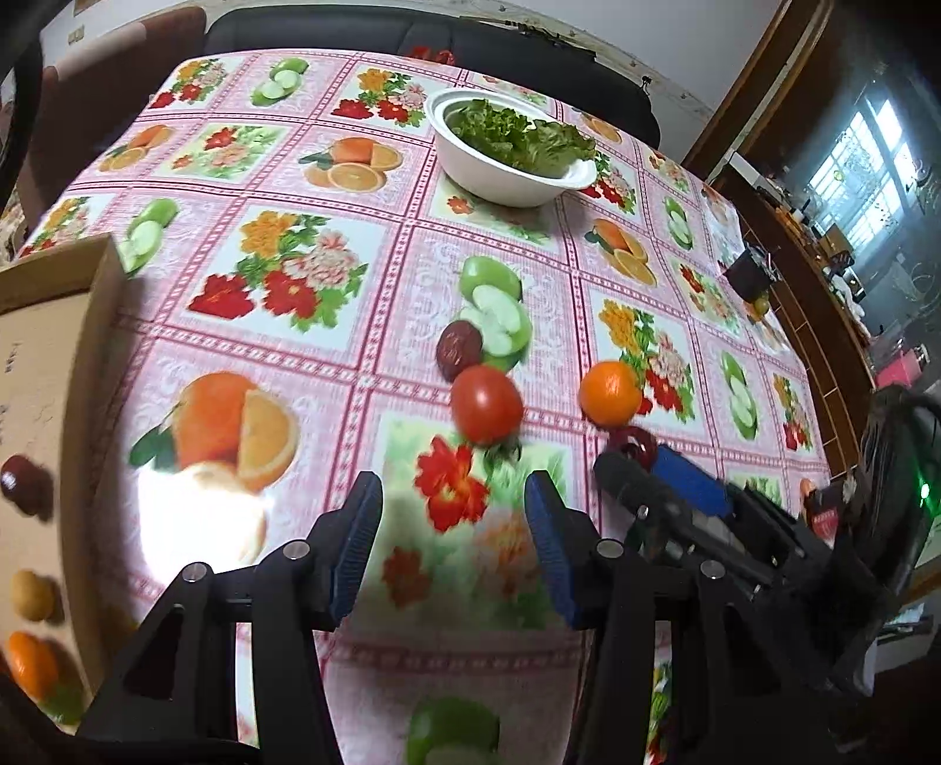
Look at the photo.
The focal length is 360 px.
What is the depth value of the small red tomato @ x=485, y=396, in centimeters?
Its depth is about 14.7 centimeters.
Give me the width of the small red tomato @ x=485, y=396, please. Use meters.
0.029 meters
